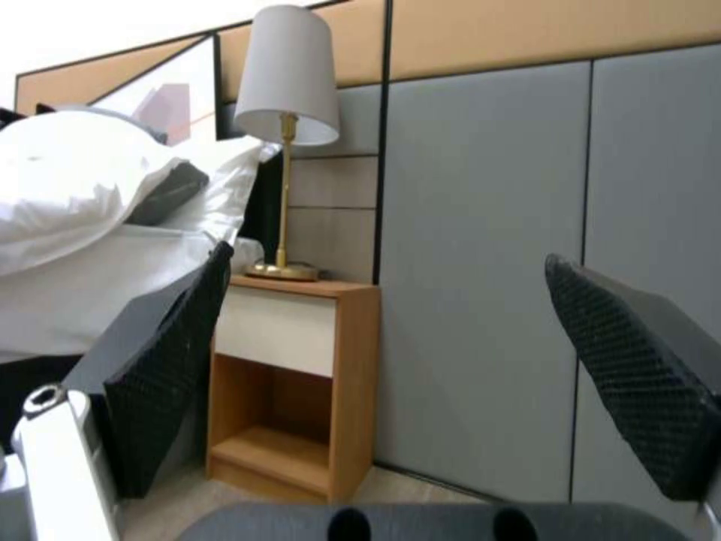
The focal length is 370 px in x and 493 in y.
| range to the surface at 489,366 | 1032 mm |
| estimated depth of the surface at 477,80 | 1030 mm |
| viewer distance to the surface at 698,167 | 834 mm |
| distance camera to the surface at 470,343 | 1051 mm |
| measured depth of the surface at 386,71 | 1142 mm |
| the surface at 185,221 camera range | 1068 mm |
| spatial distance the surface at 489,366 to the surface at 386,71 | 739 mm |
